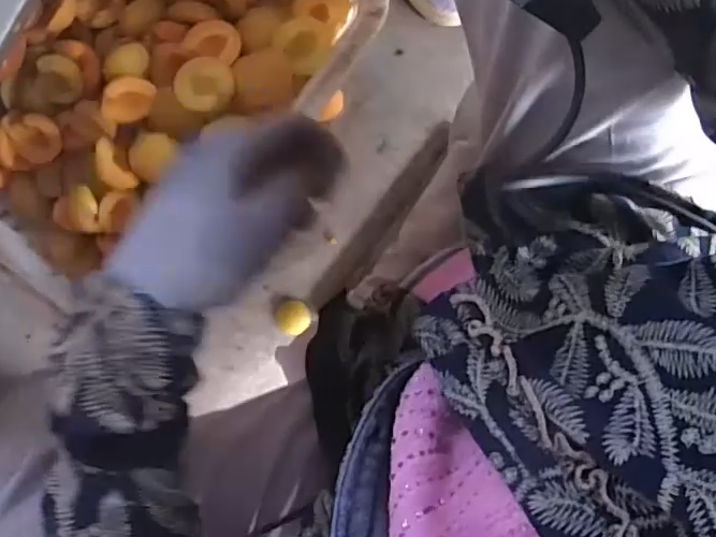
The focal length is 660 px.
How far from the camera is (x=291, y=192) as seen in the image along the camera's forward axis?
0.31 metres

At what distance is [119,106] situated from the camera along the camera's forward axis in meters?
0.45

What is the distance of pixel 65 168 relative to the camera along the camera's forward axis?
0.50 m

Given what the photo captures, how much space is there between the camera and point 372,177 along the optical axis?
75.2 centimetres

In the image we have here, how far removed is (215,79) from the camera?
44.4cm

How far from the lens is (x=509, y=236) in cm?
36.9

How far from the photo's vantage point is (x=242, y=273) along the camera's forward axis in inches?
11.50

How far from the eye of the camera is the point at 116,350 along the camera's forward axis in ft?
0.88

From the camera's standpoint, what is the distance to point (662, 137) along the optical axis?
339 mm
